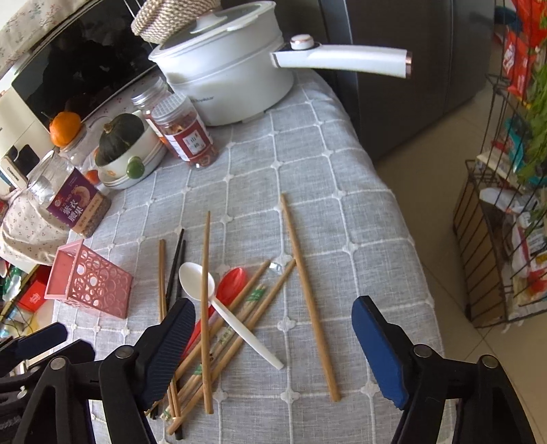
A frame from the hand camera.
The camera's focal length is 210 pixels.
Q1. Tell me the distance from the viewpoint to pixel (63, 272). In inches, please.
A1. That's 9.9 in.

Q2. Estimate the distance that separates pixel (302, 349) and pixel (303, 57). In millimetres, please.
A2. ~385 mm

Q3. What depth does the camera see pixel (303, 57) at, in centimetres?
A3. That's 31.2 cm.

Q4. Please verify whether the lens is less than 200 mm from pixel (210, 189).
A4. no

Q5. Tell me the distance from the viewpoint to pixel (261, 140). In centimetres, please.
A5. Maybe 38.2 cm.

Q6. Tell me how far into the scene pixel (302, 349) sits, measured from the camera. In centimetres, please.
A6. 21.6 cm from the camera.

